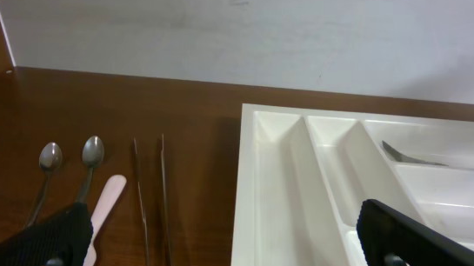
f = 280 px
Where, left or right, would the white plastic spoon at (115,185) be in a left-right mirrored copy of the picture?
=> Right
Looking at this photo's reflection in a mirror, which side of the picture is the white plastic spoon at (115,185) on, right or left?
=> Right
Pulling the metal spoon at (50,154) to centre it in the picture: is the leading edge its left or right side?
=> Right
